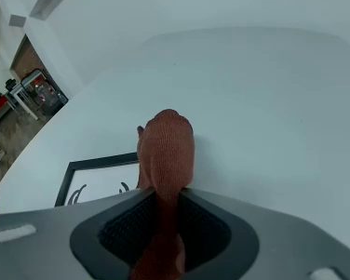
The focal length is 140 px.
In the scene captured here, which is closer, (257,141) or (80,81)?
(257,141)

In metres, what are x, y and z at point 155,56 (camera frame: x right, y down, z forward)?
(-0.063, -0.277, 0.413)

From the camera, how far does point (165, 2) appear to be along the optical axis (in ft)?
1.801

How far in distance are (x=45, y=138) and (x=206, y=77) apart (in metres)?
0.409

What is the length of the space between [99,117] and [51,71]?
2083 mm

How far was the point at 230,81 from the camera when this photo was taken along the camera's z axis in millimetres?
238

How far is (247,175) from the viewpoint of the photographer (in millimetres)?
136

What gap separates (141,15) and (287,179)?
101.6cm

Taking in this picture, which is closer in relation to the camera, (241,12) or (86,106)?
(86,106)

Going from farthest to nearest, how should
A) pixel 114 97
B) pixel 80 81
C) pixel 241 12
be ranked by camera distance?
pixel 80 81, pixel 241 12, pixel 114 97

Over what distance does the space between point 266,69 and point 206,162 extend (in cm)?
24.9

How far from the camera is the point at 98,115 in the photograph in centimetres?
26.8

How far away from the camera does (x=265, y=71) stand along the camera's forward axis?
0.781 ft

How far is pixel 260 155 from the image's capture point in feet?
0.474

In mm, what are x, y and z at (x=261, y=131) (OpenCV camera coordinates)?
(109, -8, 161)

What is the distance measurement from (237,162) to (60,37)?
2.018 m

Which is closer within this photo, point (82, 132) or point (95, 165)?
point (95, 165)

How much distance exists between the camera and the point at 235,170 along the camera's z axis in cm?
14.2

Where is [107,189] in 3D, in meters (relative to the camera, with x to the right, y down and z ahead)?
(-0.081, 0.062, 0.160)

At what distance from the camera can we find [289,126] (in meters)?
0.155

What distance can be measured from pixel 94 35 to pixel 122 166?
1.334m

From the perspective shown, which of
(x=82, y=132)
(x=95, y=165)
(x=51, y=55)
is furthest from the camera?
(x=51, y=55)

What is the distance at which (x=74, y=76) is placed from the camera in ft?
5.037
